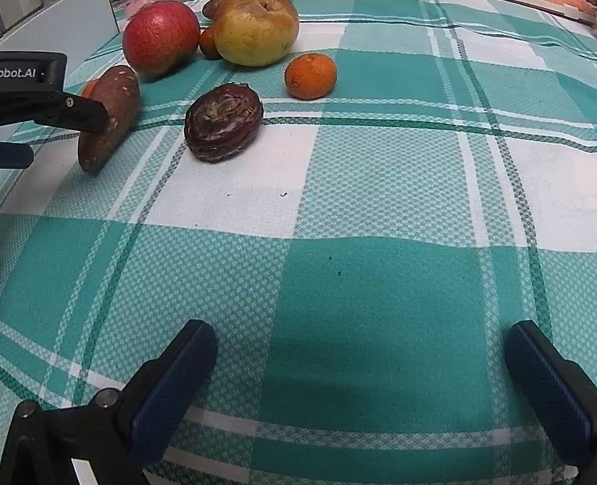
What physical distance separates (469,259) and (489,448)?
71 millimetres

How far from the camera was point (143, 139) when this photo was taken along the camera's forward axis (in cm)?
19.5

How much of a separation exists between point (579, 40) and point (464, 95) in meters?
0.27

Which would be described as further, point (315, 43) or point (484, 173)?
point (315, 43)

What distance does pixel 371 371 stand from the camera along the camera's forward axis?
10.2 cm

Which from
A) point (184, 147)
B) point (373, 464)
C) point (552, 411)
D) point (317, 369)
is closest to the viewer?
point (552, 411)

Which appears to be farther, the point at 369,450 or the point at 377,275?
the point at 377,275

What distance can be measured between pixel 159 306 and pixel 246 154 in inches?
3.43

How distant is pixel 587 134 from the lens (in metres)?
0.15

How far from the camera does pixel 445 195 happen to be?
13.7 centimetres

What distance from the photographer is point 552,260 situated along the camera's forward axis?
11.1cm

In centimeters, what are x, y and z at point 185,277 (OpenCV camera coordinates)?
(-4.6, 1.4, 13.2)

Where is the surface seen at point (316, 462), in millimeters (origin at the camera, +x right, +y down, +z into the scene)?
(3, 66, 87)

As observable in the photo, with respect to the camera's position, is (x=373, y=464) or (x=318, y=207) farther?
(x=318, y=207)

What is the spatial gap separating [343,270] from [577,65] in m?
0.30

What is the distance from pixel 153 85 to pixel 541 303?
0.973 feet

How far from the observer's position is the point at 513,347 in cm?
9.0

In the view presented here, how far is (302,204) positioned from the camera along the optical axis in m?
0.15

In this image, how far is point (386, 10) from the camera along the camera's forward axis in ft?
0.94

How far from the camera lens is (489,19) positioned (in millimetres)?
270

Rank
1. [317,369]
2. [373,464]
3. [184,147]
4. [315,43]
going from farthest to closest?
[315,43] > [184,147] > [317,369] > [373,464]

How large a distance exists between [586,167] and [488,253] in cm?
9.7

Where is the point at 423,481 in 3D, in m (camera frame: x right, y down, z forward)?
(0.033, 0.072, 0.078)
